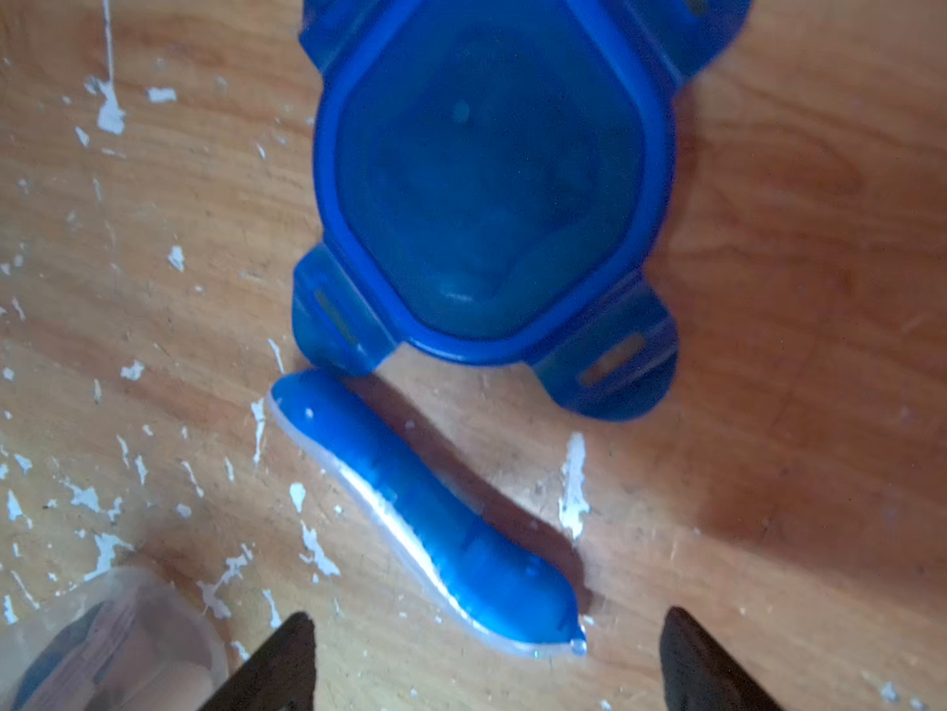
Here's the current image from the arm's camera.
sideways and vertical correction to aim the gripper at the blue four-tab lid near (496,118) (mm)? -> right: 1, up: 93
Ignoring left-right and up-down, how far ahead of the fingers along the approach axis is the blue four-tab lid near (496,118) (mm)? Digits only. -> 54
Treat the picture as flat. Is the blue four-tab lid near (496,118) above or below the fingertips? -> above
